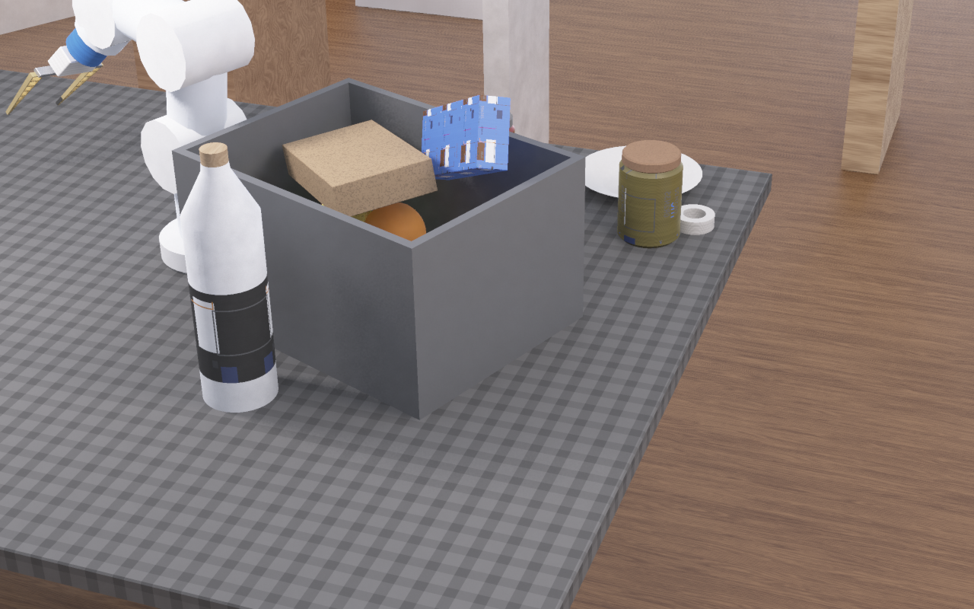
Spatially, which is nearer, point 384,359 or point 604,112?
point 384,359

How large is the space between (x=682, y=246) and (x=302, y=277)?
0.574 metres

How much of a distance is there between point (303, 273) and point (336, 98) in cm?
34.7

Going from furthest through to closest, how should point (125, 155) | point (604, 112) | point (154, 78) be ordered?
1. point (604, 112)
2. point (125, 155)
3. point (154, 78)

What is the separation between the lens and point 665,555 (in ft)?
8.386

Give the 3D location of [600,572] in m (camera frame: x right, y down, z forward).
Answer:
(0.182, 0.430, 2.521)

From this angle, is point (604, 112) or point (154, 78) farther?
point (604, 112)

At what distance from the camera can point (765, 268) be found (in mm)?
3387

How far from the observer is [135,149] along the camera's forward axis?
96.10 inches

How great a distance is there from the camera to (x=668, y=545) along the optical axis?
8.458 feet

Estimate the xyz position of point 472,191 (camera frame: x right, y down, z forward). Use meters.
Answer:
(-0.018, -0.144, 2.003)

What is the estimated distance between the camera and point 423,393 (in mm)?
1771

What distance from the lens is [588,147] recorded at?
12.949ft

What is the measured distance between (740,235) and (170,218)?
803 mm

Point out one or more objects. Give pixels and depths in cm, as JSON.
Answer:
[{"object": "box", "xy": [359, 168], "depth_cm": 185.6}, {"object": "jar", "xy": [650, 193], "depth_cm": 208.3}]

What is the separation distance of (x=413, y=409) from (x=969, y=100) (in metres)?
2.826

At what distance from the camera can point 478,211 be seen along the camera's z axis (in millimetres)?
1746

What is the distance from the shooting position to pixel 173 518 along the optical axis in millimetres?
1633
